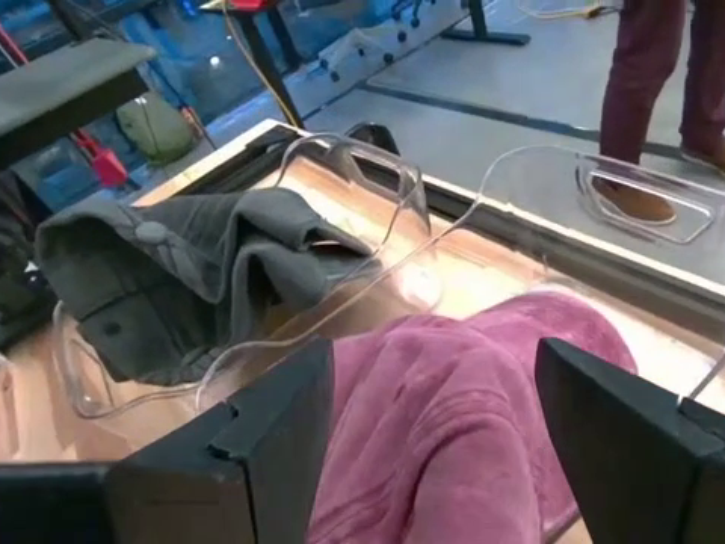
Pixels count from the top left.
closer to camera: the surface at (449, 364) or the surface at (275, 449)?
The surface at (275, 449)

Could you tell me how far apart the surface at (109, 103) and the surface at (449, 364) really are? No need to be exact.
88 centimetres

Checking: how far is the surface at (98, 457) from my camera right now? No need to be exact.
40 centimetres

Measure how far the surface at (275, 449) and the surface at (508, 295) are from each other. No need to be exact.
32 centimetres

Say the depth of the surface at (109, 103). No need to be exact.
86 centimetres

Taking depth into account, what's the distance between the surface at (30, 225) and the surface at (286, 141)? No need to be exact.
50 centimetres

Is the surface at (286, 141) more in the foreground than the surface at (508, 295)?
No

How much distance separates the camera from the surface at (30, 225)? No need to be exact.
86 centimetres

